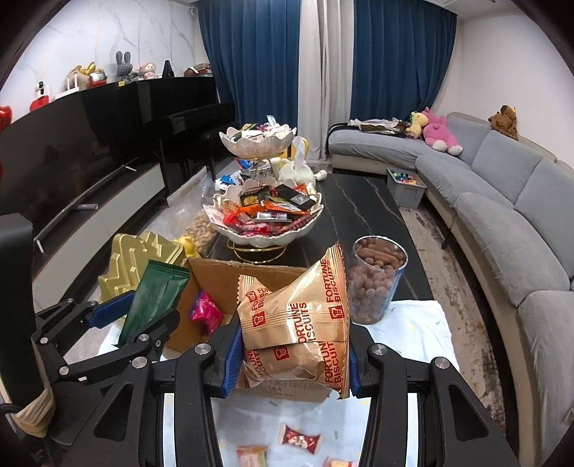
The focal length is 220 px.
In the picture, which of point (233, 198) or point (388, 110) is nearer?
point (233, 198)

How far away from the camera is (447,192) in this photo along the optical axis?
1.055 meters

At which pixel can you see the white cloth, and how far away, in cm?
[413, 331], 36.2 cm

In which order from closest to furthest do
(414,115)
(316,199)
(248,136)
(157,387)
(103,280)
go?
(157,387) < (103,280) < (248,136) < (316,199) < (414,115)

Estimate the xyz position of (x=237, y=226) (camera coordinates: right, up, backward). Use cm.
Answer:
(-11.8, 4.6, -47.7)

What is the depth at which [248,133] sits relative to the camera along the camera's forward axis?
482mm

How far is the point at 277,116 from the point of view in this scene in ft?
7.075

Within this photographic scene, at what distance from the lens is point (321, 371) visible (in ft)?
0.258

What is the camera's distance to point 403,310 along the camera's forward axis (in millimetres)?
400

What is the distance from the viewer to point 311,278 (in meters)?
0.096

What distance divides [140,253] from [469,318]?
125.6cm

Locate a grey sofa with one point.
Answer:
(502,201)

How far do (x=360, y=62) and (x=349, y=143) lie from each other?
3.953 feet

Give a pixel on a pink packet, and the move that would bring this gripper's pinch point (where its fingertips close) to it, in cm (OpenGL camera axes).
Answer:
(205, 311), offset (-14.1, -7.1, -20.7)

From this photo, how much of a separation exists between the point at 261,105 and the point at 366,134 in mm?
1233

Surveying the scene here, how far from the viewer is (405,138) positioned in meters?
1.728

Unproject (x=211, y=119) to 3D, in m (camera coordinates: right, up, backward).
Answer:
(-0.755, 1.210, -1.750)

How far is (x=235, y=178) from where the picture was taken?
0.704 meters

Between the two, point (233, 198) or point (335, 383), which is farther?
point (233, 198)

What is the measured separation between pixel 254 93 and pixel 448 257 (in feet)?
7.942
